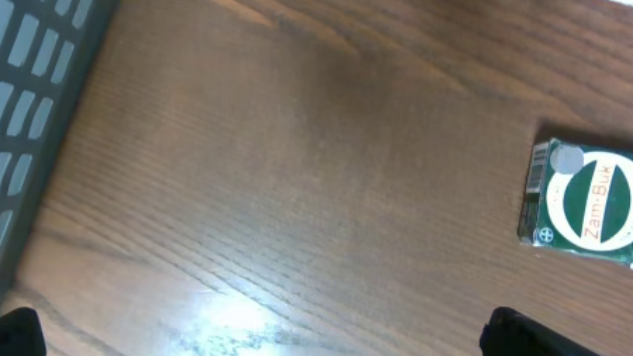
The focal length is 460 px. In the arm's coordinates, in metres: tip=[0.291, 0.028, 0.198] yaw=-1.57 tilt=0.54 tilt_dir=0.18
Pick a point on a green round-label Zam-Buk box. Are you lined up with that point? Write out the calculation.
Green round-label Zam-Buk box: at (594, 186)
Where the gripper would land: (288, 250)
Error right in the image ≈ 0.174 m
Error up in the image ≈ 0.041 m
Image right, in the arm's axes = (cos(yaw), sin(yaw)) = (cos(-1.57), sin(-1.57)) = (0.001, -1.000)
Image up, in the arm's axes = (-sin(yaw), cos(yaw)) = (1.000, 0.001)
Move = error right × image right + error up × image up = 0.174 × (0.001, -1.000) + 0.041 × (1.000, 0.001) = (0.041, -0.174) m
New position = tip + move = (0.291, 0.028) + (0.041, -0.174) = (0.332, -0.146) m
Distance to move = √(0.041² + (-0.174)²) = 0.179 m
Lined up (within 0.02 m)? 0.179 ≥ 0.02, so no
